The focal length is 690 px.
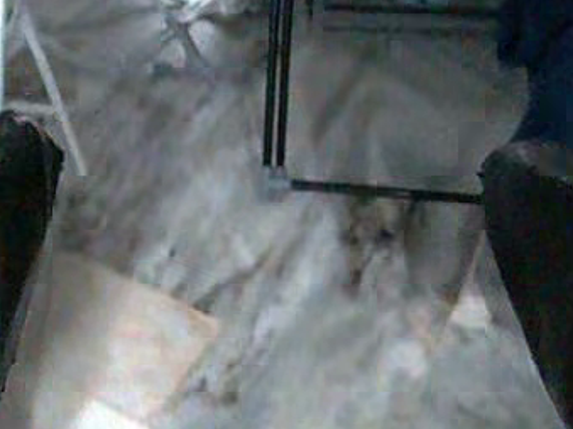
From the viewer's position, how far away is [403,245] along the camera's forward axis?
1169 mm

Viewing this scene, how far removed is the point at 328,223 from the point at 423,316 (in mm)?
235

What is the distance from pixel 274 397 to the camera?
3.152 ft

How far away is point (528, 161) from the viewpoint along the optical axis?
9.6 centimetres

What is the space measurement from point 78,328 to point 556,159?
101.8 centimetres

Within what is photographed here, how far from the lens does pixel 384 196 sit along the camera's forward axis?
1.241 metres

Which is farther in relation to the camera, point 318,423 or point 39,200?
point 318,423

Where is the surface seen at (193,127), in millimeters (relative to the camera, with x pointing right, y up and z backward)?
(-197, 183, -1415)

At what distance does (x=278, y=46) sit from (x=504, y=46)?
0.510 m

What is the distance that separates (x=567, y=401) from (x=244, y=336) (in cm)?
96.1

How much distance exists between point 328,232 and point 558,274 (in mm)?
1105

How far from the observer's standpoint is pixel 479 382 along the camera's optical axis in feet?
3.232

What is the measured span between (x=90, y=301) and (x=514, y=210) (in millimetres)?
1039

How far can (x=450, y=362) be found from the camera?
1007mm

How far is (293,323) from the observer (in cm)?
105.1

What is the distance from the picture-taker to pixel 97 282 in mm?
1099

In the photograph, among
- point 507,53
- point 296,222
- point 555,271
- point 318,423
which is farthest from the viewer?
point 296,222

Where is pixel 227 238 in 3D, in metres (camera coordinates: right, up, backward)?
(-0.104, -0.041, -1.180)

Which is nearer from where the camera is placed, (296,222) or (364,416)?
(364,416)

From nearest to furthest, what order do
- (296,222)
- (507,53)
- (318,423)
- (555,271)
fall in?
(555,271), (507,53), (318,423), (296,222)

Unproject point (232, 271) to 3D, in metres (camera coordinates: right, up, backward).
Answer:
(-0.090, -0.091, -1.125)

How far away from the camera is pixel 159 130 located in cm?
140.8
